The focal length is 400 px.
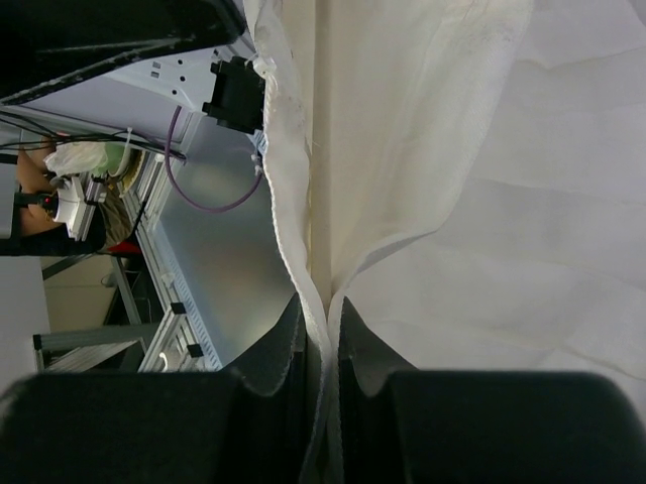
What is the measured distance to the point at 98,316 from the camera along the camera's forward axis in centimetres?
286.8

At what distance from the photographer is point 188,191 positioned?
0.830 m

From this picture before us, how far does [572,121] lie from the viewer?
0.304 meters

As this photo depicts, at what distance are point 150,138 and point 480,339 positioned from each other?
2.509 ft

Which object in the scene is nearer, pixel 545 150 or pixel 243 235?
pixel 545 150

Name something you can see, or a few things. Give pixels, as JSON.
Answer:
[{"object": "folded hem", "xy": [323, 334]}]

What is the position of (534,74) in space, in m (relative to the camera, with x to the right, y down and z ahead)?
(0.167, -0.139, 0.316)

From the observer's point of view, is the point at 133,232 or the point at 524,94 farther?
the point at 133,232

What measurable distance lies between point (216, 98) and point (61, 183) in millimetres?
1120

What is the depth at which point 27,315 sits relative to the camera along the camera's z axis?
206.5 centimetres

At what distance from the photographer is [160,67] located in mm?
436

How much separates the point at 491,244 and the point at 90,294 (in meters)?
3.068

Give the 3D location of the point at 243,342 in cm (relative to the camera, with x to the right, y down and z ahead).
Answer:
(-14.1, 16.3, 66.9)

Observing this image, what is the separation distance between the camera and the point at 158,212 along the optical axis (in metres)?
0.933

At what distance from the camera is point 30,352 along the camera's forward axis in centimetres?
195.0

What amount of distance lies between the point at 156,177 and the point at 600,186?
913 mm

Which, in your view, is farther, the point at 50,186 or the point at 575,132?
the point at 50,186

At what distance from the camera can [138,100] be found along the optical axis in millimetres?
759
